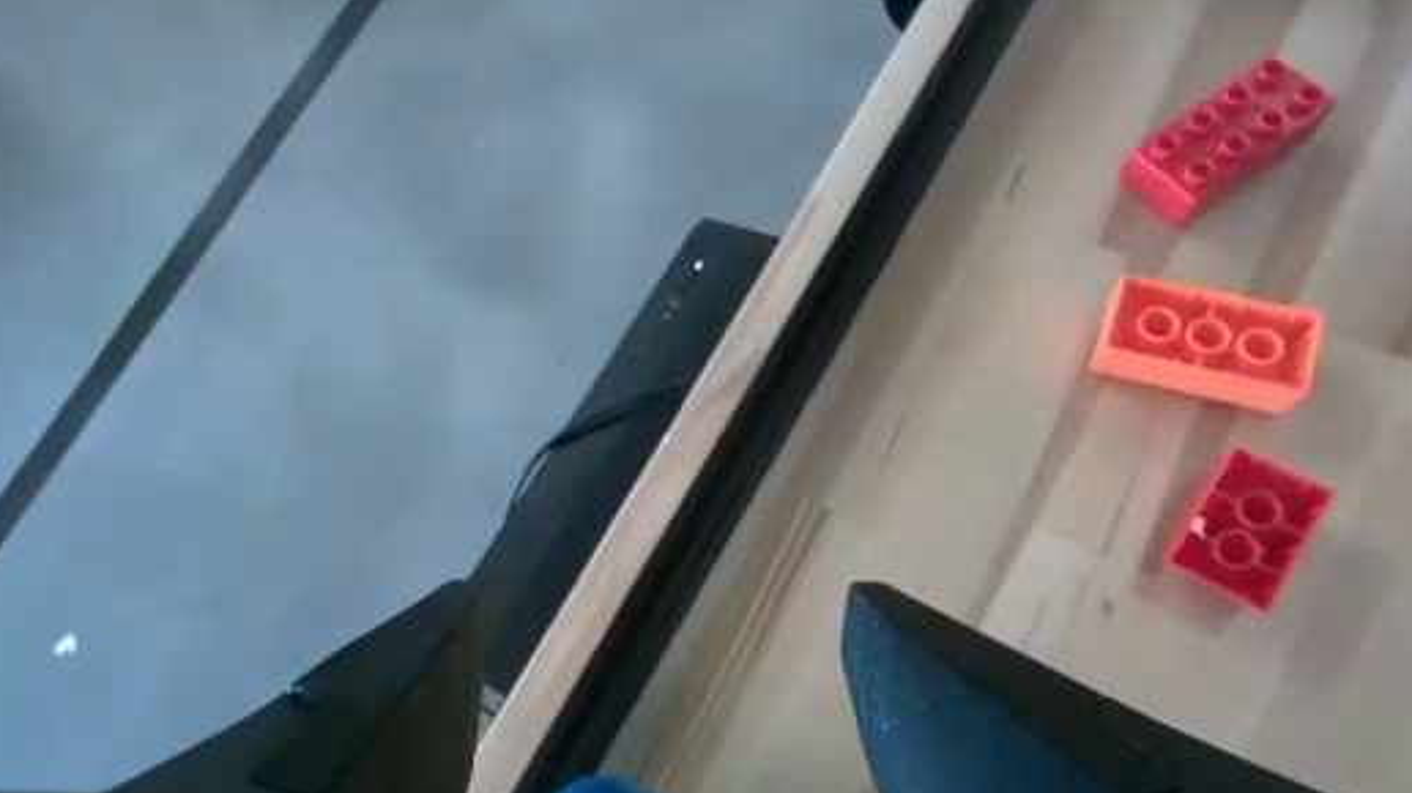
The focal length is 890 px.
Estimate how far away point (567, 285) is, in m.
1.452
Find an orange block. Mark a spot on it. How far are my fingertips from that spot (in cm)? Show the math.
Where the fingertips would meet: at (682, 627), depth ≈ 11.0 cm
Orange block: at (1224, 345), depth ≈ 30.7 cm
Forward = object depth - fingertip depth = 30.7 - 11.0 = 19.7 cm
Right of the fingertips ≈ 20.8 cm
Down from the fingertips ≈ -6.3 cm
Straight-line distance = sqrt(forward^2 + right^2 + down^2) = sqrt(19.7^2 + 20.8^2 + (-6.3)^2) = 29.3 cm
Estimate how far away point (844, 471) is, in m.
0.350
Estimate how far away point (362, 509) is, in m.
1.422
